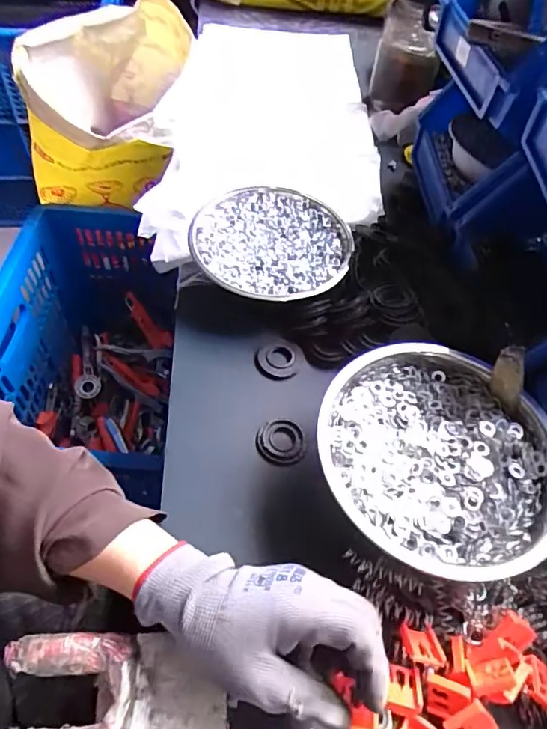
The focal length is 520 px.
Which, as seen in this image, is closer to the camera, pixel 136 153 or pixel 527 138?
pixel 527 138

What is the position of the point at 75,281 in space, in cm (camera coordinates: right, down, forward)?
(-39.2, -16.6, 101.6)

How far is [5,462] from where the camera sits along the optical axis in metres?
0.366

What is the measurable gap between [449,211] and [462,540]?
0.361 m

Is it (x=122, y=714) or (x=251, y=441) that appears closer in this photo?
(x=122, y=714)

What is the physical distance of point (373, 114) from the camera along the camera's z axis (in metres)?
0.784

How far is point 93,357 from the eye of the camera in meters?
1.025

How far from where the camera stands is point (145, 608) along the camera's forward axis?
1.067ft

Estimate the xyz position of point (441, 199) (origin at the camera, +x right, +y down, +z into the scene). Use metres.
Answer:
(0.190, -0.187, 0.581)

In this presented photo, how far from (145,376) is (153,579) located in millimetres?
760

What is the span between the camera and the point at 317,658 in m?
0.326

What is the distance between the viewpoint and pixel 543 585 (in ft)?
1.258

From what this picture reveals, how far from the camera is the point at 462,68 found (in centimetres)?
52.8

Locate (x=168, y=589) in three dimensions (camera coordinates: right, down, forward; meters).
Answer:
(-0.064, 0.137, 0.319)

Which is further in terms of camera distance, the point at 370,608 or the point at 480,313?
the point at 480,313

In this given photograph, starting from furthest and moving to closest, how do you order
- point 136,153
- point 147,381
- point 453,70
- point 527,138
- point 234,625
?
point 147,381, point 136,153, point 453,70, point 527,138, point 234,625

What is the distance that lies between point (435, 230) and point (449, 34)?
0.201 meters

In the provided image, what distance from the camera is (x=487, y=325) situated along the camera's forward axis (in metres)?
0.478

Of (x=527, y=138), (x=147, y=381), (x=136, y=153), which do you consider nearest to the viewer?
(x=527, y=138)

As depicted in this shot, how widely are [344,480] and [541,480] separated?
15.2cm

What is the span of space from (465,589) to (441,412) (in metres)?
0.132

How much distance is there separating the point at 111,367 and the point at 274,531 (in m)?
0.700

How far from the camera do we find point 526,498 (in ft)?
1.272
